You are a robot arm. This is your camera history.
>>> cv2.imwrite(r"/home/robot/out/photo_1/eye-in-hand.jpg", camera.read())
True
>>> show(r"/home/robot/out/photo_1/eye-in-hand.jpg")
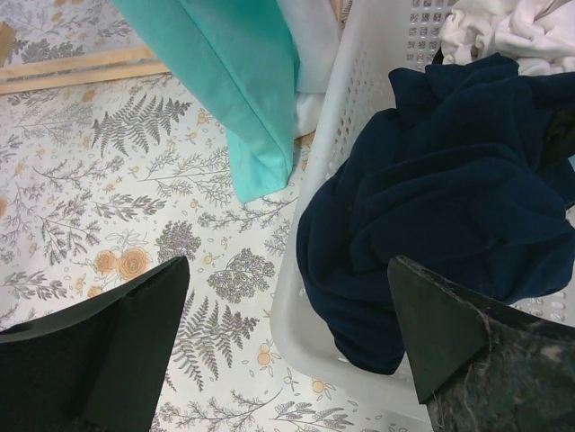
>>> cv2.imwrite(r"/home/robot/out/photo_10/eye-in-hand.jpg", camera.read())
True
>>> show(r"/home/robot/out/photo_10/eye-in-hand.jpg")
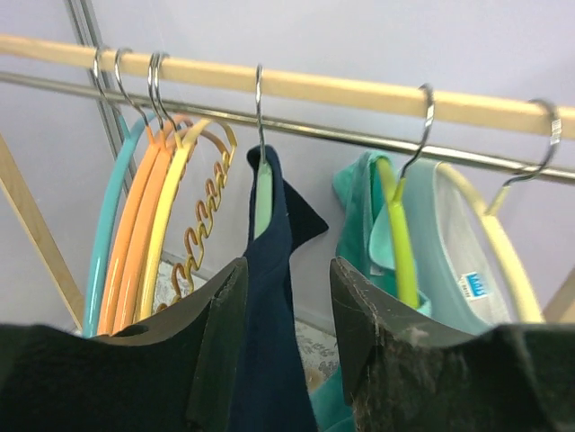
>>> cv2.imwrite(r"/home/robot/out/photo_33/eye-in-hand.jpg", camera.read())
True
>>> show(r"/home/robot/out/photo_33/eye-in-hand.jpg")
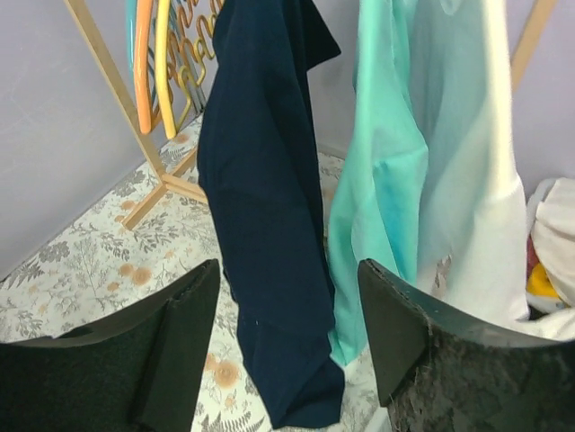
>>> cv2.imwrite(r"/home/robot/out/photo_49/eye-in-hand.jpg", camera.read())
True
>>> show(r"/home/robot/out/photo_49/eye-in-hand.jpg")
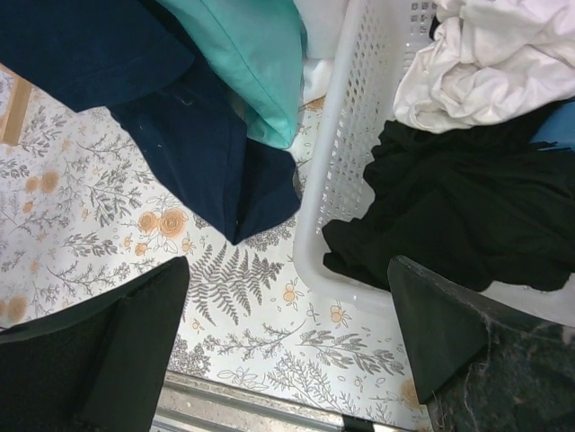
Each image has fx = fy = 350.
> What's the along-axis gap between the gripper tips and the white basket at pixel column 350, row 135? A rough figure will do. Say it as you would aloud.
twenty-one centimetres
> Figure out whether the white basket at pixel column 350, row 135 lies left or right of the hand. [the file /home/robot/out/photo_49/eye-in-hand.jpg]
right
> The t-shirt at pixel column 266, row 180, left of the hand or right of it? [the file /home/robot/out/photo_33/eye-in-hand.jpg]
left
